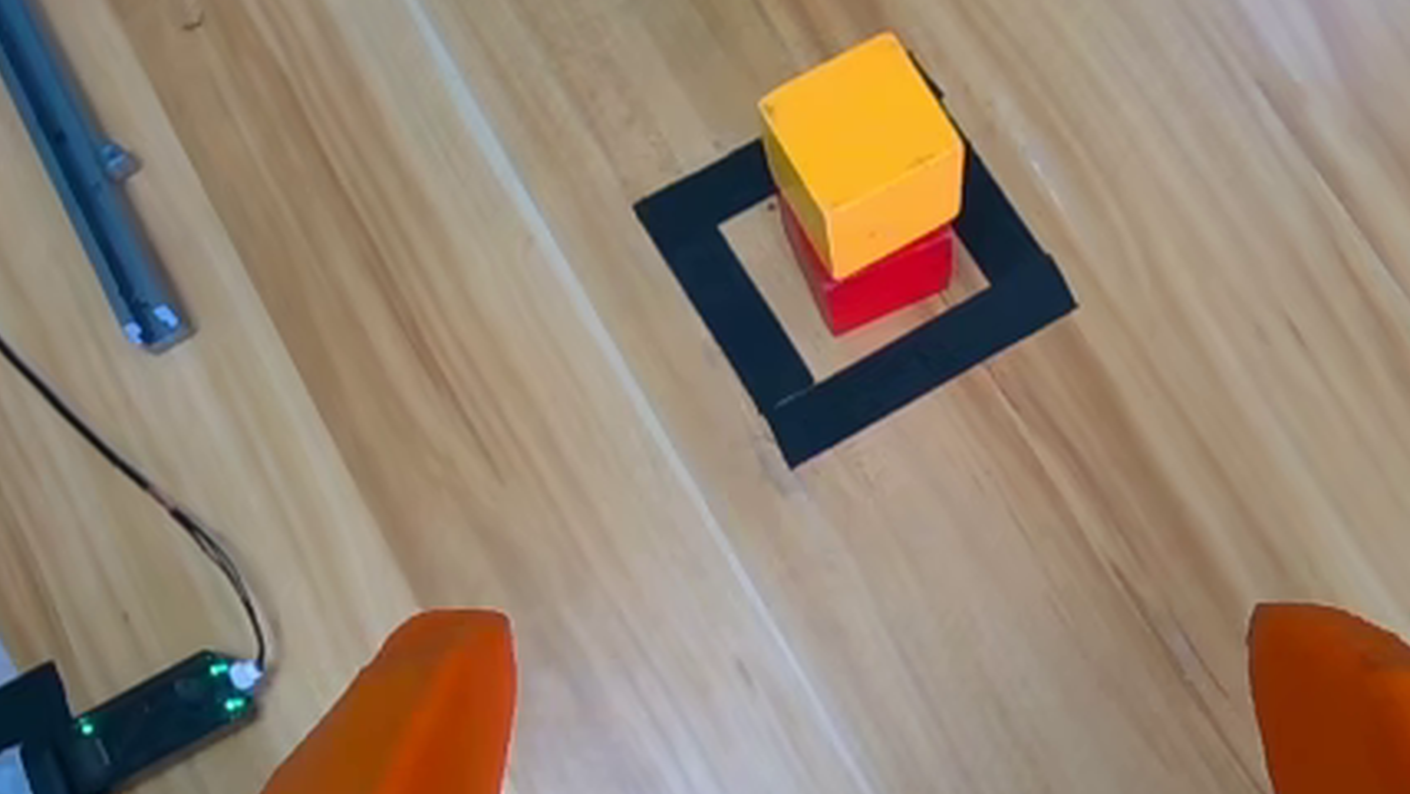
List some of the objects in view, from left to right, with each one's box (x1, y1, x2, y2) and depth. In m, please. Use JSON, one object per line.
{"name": "black square frame", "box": [636, 142, 1074, 468], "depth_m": 0.401}
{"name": "orange cube", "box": [761, 33, 965, 280], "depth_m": 0.328}
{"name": "red cube", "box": [777, 194, 955, 336], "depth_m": 0.381}

